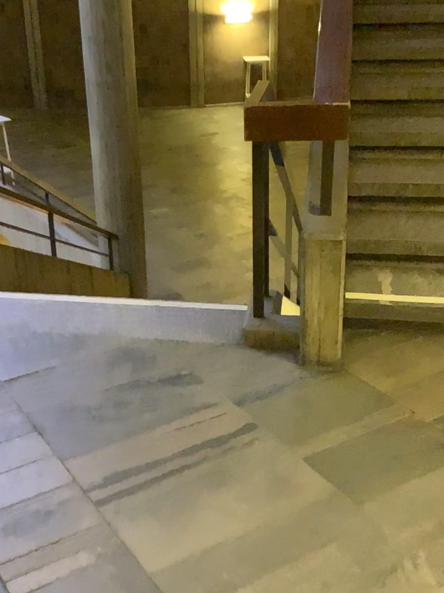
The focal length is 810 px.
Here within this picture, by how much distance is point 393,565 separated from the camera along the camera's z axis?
200cm

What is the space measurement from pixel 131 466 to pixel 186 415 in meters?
0.30

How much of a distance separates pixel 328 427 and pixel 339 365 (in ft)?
1.25

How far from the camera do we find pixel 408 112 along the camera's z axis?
13.0 ft

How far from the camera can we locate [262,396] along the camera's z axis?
2708 mm

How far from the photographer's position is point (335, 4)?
9.84 feet

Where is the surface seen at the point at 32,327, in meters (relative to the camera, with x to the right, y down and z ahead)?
(-0.75, 0.12, 3.19)

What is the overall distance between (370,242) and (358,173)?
0.47 meters

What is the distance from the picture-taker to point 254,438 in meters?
2.49

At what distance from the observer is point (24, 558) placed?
2.02 m

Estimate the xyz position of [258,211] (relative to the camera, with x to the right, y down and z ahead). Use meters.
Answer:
(0.13, -0.31, 2.94)

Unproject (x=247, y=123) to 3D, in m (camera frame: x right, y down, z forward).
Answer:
(0.08, -0.56, 2.64)

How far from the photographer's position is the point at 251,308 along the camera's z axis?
3.11 m

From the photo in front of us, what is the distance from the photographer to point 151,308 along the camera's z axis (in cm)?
333

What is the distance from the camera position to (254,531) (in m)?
2.11
